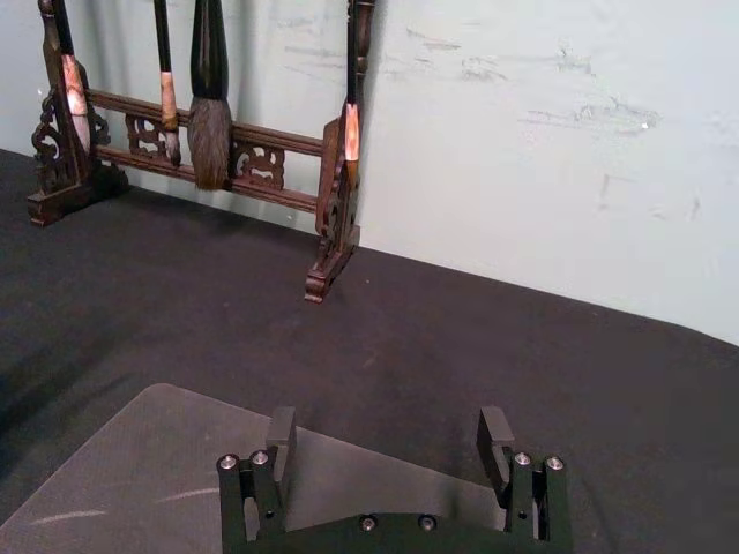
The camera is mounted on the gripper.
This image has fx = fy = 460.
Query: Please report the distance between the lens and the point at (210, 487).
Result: 0.206 m.
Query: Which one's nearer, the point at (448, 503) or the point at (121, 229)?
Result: The point at (448, 503).
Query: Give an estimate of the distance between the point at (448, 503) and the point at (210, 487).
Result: 0.111 m.
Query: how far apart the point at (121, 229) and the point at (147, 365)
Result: 0.180 m.
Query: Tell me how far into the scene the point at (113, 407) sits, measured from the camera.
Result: 0.238 m.
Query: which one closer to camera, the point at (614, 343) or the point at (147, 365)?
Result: The point at (147, 365).
